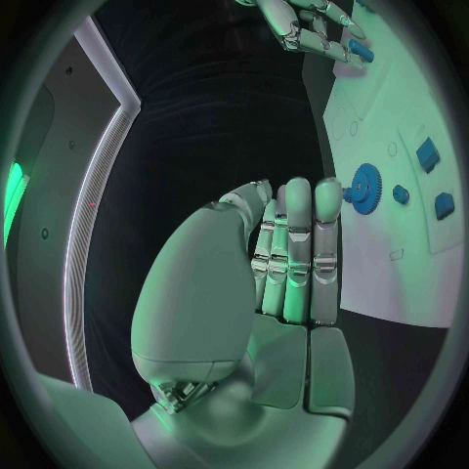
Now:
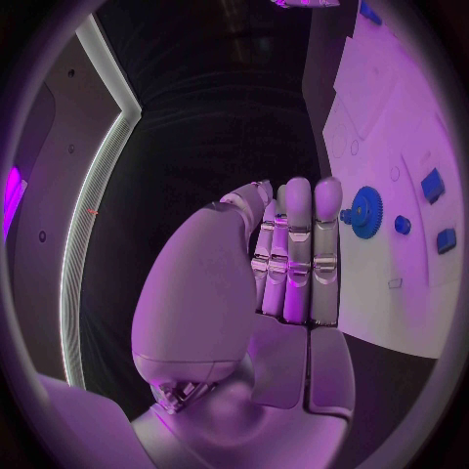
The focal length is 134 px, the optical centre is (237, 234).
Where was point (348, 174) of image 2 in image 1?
[348, 154]
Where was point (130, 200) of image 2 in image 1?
[132, 193]
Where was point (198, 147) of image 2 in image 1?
[199, 136]
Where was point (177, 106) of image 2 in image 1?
[176, 97]
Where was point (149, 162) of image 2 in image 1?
[150, 154]
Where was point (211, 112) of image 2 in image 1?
[211, 102]
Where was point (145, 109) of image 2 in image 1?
[144, 102]
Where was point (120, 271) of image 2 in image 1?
[124, 263]
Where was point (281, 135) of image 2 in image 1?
[282, 122]
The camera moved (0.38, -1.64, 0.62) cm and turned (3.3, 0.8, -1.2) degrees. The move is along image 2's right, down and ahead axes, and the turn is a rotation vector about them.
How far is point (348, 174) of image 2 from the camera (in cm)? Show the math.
Same point in image 1: (348, 154)
Lens distortion: too large to triangulate
Estimated depth ≈ 18.4 cm
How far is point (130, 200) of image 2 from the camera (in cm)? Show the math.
Same point in image 1: (132, 193)
Lens distortion: too large to triangulate
Estimated depth ≈ 76.9 cm
